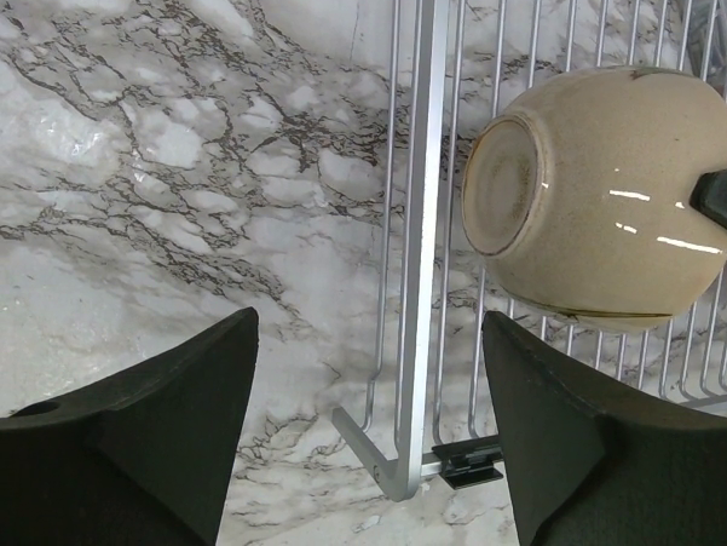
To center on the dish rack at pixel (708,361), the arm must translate right.
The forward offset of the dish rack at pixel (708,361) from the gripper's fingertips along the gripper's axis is 12.6 cm.
